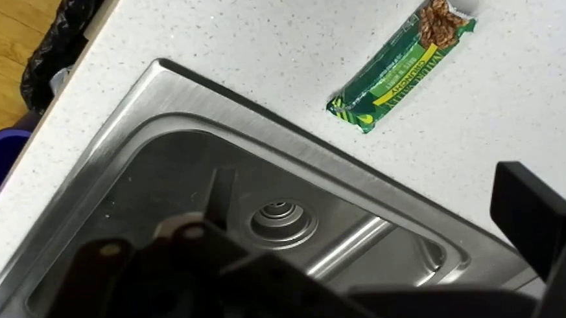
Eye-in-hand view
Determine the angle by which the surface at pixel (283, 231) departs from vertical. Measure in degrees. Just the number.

59

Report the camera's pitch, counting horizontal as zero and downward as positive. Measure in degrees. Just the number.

47

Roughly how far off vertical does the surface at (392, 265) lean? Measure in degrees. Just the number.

28

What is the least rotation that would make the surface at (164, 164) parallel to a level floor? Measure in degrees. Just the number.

20

